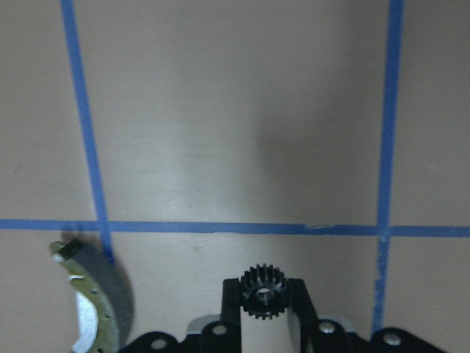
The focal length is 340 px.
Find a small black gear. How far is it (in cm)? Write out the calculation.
Position in the image: (265, 290)
Edges: (263, 264), (265, 317)
Size in the image = √((265 − 263)² + (317 − 264)²) = 53 px
Real size ≈ 2.4 cm
Depth = focal length × real size ÷ size in the image = 340 × 2.4 ÷ 53 = 15.4 cm
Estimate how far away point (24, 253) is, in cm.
31.4
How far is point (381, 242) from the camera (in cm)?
28.7
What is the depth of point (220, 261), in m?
0.303
